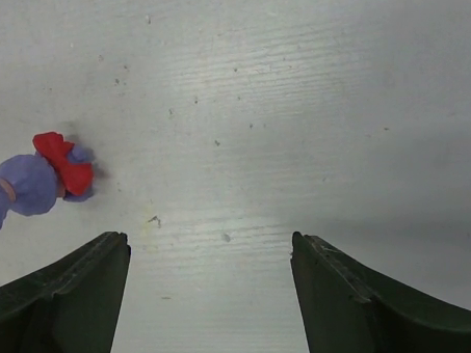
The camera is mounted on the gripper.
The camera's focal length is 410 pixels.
Would moving right or moving left take the gripper away from the purple long-eared bunny? Answer: Right.
Does the red bow need moving right or left to be centred horizontally in the frame? Answer: Right.
Would moving the gripper ahead by 10 cm carry its fingertips past the purple long-eared bunny? Answer: Yes.
Say the robot moves its gripper 12 cm forward in the direction it's pointing. Would the fingertips end up past where they'd be level with the red bow? Answer: Yes.
